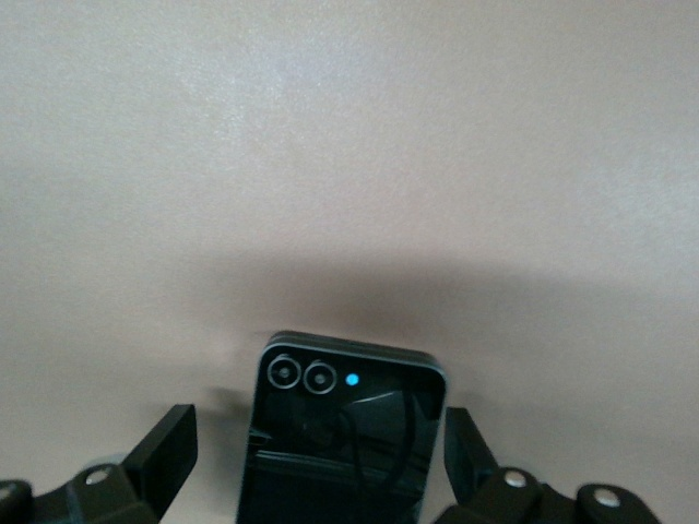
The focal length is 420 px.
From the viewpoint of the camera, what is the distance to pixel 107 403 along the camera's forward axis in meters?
0.170

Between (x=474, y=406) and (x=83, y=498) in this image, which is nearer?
(x=83, y=498)

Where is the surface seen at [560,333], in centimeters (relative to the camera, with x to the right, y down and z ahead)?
(8.5, 2.8, 17.1)

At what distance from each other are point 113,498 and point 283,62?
0.143m

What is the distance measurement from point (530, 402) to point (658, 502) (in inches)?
3.01

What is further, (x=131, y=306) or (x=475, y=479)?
(x=131, y=306)

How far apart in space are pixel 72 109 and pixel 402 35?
0.124 metres

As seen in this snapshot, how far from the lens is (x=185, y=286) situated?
0.164 m

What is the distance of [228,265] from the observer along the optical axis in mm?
163

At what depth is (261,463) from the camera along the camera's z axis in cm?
15.6

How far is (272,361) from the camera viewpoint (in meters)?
0.151

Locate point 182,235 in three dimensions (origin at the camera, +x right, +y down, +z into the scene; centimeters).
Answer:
(-6.5, -1.1, 16.1)

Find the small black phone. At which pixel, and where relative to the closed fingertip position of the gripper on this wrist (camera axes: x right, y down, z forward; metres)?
[343, 436], offset (0.008, 0.004, -0.008)

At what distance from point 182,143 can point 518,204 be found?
12.9 centimetres

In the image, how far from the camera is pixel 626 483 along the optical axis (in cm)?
18.2

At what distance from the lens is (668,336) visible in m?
0.173

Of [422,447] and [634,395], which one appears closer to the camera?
[422,447]

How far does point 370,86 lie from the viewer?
155 millimetres
